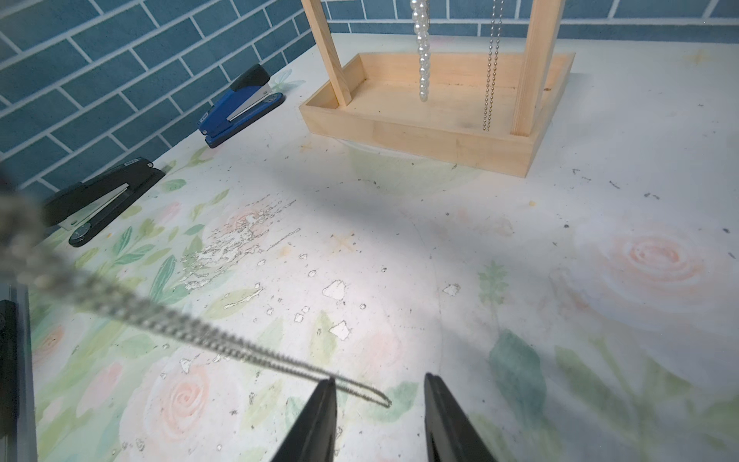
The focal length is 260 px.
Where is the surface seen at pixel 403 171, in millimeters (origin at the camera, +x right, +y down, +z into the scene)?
(36, -74, 301)

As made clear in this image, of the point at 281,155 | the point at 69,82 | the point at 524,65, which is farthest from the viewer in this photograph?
the point at 69,82

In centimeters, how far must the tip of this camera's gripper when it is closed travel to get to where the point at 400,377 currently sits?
9.6

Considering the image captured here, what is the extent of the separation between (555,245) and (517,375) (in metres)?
0.103

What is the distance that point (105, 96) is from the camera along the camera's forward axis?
1.544 feet

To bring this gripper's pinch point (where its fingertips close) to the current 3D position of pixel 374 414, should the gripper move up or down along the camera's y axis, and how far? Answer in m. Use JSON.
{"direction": "down", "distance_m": 0.058}

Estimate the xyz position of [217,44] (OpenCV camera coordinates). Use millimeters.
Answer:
(-336, -395, 561)

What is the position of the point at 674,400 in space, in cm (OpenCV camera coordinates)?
(16.6, 8.2, 14.2)

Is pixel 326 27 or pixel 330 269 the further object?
pixel 326 27

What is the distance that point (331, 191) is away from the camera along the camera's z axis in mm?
312

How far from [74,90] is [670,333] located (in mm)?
802

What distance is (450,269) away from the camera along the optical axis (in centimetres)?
21.8

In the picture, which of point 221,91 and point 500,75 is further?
point 221,91

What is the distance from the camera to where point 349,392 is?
0.184 metres

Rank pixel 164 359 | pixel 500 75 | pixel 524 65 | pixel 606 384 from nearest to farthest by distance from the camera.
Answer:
pixel 606 384
pixel 524 65
pixel 164 359
pixel 500 75

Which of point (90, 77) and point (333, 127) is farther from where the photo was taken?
point (90, 77)

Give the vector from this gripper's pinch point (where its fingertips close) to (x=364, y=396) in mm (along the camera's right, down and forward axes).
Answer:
(-6, 51, 84)

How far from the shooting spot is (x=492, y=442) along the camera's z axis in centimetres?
15.0

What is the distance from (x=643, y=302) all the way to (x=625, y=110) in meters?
0.209

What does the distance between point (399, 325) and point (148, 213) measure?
1.360 ft

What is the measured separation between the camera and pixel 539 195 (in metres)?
0.238

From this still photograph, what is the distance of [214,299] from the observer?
0.262 m

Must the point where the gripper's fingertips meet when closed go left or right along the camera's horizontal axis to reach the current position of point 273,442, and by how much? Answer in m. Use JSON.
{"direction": "left", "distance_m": 0.069}

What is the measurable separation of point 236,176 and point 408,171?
0.845ft

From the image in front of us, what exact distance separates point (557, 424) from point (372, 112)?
1.241 feet

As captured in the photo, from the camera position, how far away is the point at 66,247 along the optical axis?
1.276ft

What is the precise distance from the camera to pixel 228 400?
0.201 meters
